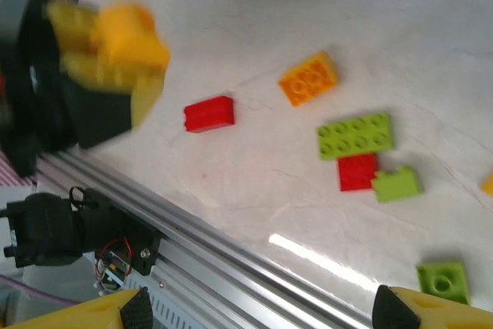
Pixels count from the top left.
Q: With a horizontal ruler's zero at the left edge of the photo, which has the larger reading, the red brick seen at (208, 113) or the long green brick seen at (354, 136)?
A: The long green brick.
Q: If the arm swaps the places of the long green brick seen at (354, 136) and the red brick seen at (208, 113), which way does the long green brick seen at (354, 136) travel in the image, right or left?
A: Left.
